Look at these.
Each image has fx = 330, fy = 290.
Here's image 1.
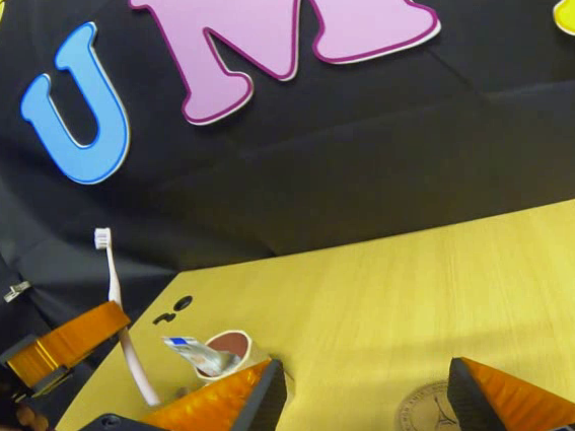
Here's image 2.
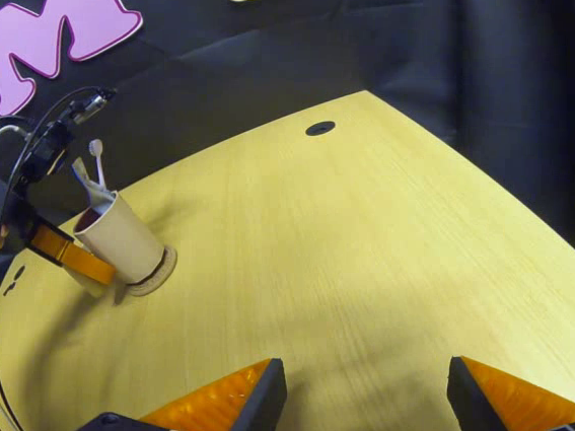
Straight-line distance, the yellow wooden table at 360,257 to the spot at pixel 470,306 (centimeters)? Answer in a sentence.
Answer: My estimate is 11.1 centimeters.
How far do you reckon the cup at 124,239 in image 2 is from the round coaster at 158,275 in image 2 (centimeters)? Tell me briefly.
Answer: 6.6 centimeters
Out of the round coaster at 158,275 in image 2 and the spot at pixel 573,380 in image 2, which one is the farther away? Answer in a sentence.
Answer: The more distant is the round coaster at 158,275 in image 2.
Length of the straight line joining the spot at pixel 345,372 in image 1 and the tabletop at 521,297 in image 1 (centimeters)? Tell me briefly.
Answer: Estimated: 22.1 centimeters.
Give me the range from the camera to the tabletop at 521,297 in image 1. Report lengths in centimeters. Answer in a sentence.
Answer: The camera is 28.1 centimeters from the tabletop at 521,297 in image 1.
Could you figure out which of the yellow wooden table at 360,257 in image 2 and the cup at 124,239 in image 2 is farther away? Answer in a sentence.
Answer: The cup is deeper.
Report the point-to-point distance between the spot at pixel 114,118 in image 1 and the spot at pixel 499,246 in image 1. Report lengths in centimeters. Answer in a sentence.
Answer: That's roughly 66.0 centimeters.
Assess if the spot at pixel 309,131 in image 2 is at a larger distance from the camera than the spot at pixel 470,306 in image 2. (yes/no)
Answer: yes
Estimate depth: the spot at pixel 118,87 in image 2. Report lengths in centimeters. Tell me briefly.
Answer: Maybe 51.7 centimeters.
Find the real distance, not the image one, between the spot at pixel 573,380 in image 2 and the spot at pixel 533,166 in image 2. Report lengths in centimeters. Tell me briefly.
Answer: About 46.6 centimeters, straight-line.
